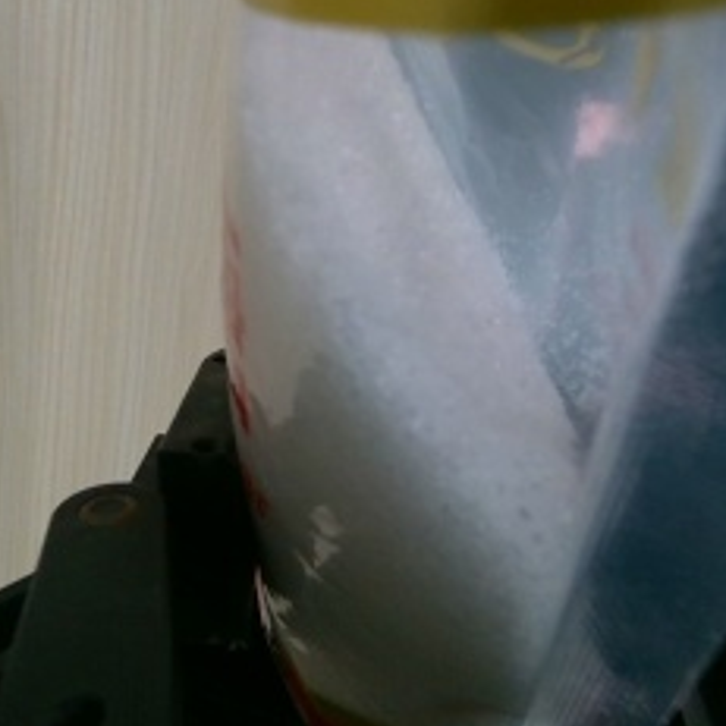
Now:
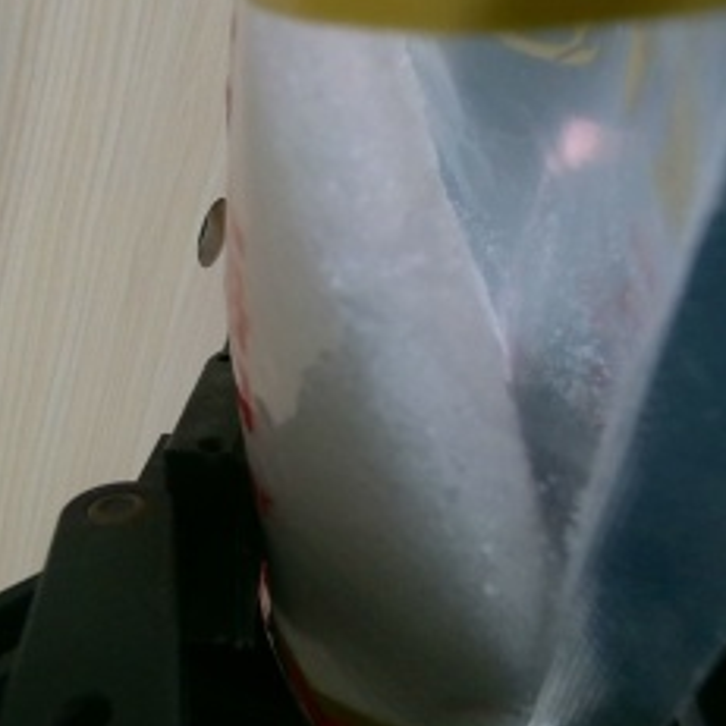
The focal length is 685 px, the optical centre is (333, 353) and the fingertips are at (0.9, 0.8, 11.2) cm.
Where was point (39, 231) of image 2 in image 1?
[91, 279]
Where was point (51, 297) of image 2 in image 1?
[110, 341]
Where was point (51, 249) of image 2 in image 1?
[104, 296]
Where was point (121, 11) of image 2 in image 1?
[141, 61]
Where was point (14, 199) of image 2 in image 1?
[65, 251]
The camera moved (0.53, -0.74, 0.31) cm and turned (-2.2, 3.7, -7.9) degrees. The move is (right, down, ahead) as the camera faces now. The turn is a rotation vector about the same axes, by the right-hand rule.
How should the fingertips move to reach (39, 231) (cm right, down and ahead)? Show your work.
Same point in image 1: (91, 279)
Lens distortion: small, but there's too little parallax to triangulate reliably
Estimated depth ≈ 28.9 cm
Right of the camera = (x - centre x) × depth / focal length = (39 - 333) × 28.9 / 685 = -12.4 cm
Down from the camera = (y - centre y) × depth / focal length = (231 - 353) × 28.9 / 685 = -5.1 cm
From the fingertips = (right, down, depth) - fingertips = (-12.4, -5.1, 28.9) - (0.9, 0.8, 11.2) = (-13.3, -5.9, 17.7) cm
Would closing now pinch that exact spot? no
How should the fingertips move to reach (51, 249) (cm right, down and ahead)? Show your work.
Same point in image 1: (104, 296)
Lens distortion: small
Corrected for the turn = (104, 296) rotated by (2.2, -3.7, 7.9) degrees = (65, 233)
Shift in y = 233 - 249 = -16 px
Pixels from centre = 233 - 353 = -120 px
Depth = (focal length × move down - pixels from centre × move ahead) / shift = (685 × (-0.74) - (-120) × 0.31) / (-16) = (-506.9 - (-37.2)) / (-16) = -469.7 / (-16) = 29.4 cm
Right of the camera = (x - centre x) × depth / focal length = (51 - 333) × 29.4 / 685 = -12.1 cm
Down from the camera = (y - centre y) × depth / focal length = (249 - 353) × 29.4 / 685 = -4.5 cm
From the fingertips = (right, down, depth) - fingertips = (-12.1, -4.5, 29.4) - (0.9, 0.8, 11.2) = (-13.0, -5.3, 18.2) cm
Would closing now pinch that exact spot? no
